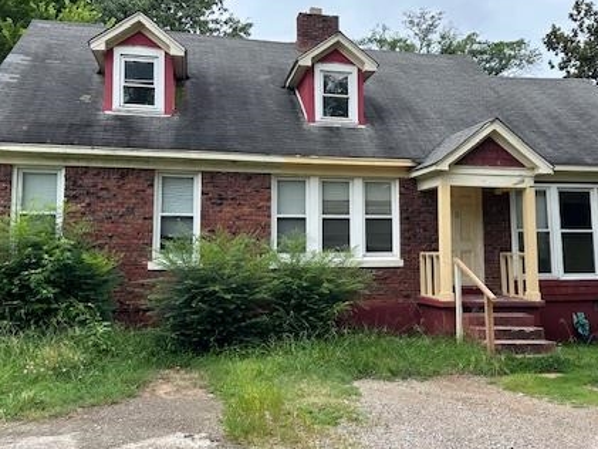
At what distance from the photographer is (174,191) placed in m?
11.7

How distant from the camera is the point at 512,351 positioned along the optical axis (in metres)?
9.72

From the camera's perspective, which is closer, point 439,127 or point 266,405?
point 266,405

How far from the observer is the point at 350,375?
8.36 metres

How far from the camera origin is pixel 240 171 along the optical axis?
38.4 ft

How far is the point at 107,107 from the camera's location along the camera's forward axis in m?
12.0

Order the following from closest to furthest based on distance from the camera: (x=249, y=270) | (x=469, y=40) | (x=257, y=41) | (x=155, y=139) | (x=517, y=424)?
1. (x=517, y=424)
2. (x=249, y=270)
3. (x=155, y=139)
4. (x=257, y=41)
5. (x=469, y=40)

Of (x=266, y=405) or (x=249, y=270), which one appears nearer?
(x=266, y=405)

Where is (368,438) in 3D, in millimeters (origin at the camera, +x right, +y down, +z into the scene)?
(620, 1883, 5681)

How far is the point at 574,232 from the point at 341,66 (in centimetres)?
578

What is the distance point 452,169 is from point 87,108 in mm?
6730

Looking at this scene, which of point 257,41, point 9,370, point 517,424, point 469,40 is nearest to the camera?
point 517,424

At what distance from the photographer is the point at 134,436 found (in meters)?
5.91

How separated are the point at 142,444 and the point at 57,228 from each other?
5.67 meters

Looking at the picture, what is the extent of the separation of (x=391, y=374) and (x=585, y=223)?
6376mm

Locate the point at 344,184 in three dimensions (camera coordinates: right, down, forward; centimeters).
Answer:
(88, -78, 1217)

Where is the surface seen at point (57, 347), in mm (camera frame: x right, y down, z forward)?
(-3070, 1562, 8530)

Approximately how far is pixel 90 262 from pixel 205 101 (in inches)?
175

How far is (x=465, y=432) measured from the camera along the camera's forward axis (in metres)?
5.90

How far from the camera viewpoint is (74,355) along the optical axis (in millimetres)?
8308

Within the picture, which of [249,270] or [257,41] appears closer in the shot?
[249,270]

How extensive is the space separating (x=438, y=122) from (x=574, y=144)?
2891mm

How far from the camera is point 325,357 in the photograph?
8.96 meters
